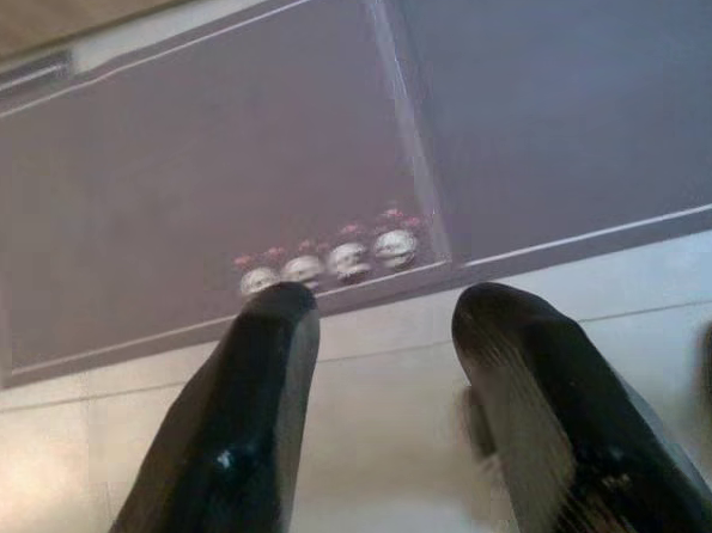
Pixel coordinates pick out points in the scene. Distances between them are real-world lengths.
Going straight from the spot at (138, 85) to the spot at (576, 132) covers 62.4 cm.
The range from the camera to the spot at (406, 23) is 63.9 cm.
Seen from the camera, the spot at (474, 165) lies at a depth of 61.6 cm.
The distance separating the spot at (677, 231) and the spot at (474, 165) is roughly 25.2 cm.
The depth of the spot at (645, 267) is 57.9 cm.
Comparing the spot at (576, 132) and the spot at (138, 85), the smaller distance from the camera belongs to the spot at (576, 132).
